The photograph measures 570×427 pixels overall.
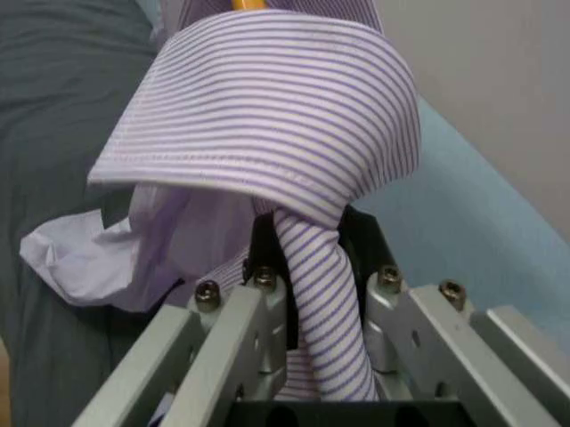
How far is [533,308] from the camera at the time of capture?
452 millimetres

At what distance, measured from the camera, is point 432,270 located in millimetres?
534

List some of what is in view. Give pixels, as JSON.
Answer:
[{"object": "striped fabric", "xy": [312, 267]}]
